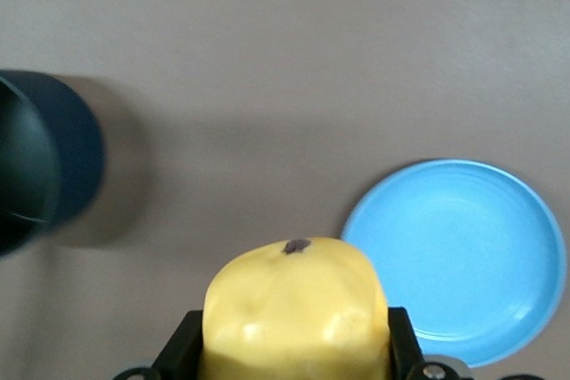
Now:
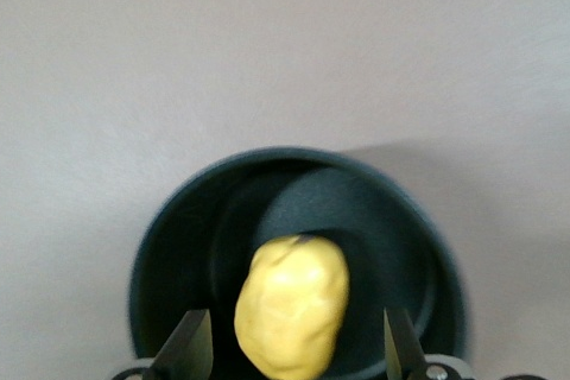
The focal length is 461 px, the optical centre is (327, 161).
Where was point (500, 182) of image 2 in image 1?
[145, 113]
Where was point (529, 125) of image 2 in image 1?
[167, 81]
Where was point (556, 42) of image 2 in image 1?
[192, 31]
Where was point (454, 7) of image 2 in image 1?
out of view
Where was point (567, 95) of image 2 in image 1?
[192, 67]
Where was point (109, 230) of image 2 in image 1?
out of view
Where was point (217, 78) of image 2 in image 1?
out of view
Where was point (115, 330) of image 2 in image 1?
out of view
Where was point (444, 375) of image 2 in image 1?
on the gripper
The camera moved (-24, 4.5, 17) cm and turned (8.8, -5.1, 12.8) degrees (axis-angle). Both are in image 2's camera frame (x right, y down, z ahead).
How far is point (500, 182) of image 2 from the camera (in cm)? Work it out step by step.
Match in image 1: (145, 113)
Lens distortion: small
With the camera's turn undone = (145, 113) rotated by (-8.8, 5.1, -12.8) degrees = (192, 220)
Shift in x = 192 - 500 = -308 px
Pixels from centre = 192 - 327 = -135 px
Depth = (focal length * move right - pixels from centre * move ahead) / shift = (461 * (-24) - (-135) * 17) / (-308) = (-11064 - (-2295)) / (-308) = -8769 / (-308) = 28.5 cm
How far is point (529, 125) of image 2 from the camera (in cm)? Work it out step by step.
Match in image 1: (167, 81)
Lens distortion: small
With the camera's turn undone = (167, 81) rotated by (-8.8, 5.1, -12.8) degrees = (207, 185)
Shift in x = 207 - 529 = -322 px
Pixels from centre = 207 - 327 = -120 px
Depth = (focal length * move right - pixels from centre * move ahead) / shift = (461 * (-24) - (-120) * 17) / (-322) = (-11064 - (-2040)) / (-322) = -9024 / (-322) = 28.0 cm
